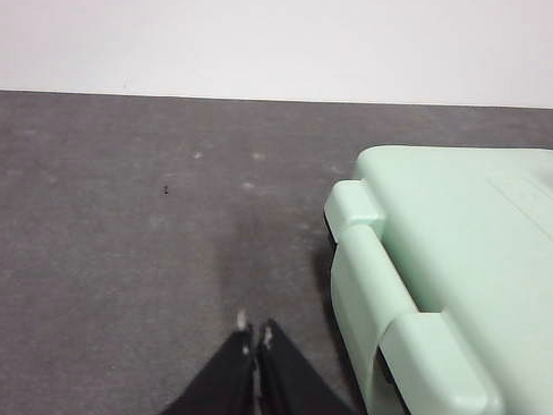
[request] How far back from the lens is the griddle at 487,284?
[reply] Roughly 22.1 cm
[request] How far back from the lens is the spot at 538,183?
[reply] Roughly 32.0 cm
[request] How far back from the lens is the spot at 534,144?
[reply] Roughly 64.1 cm
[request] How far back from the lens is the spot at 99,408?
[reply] Roughly 25.2 cm
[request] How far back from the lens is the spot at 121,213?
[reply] Roughly 41.8 cm
